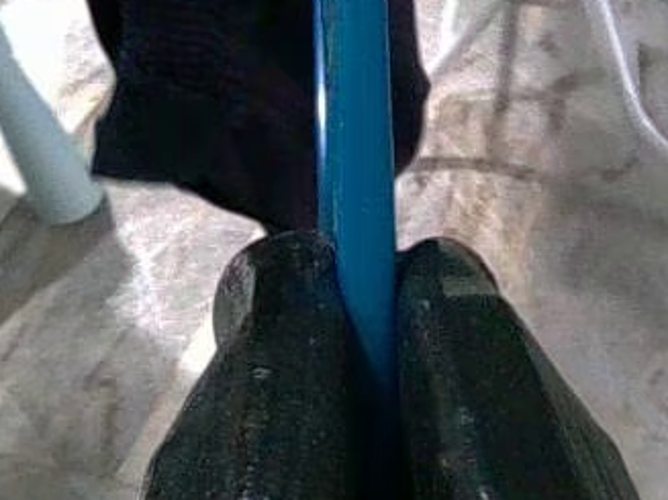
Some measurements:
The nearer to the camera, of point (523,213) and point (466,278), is point (466,278).
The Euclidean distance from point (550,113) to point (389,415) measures 1.14m.
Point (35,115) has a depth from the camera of 0.95m.
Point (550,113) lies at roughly 1.16m from the camera.
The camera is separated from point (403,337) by 0.08m.
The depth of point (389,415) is 0.07m.
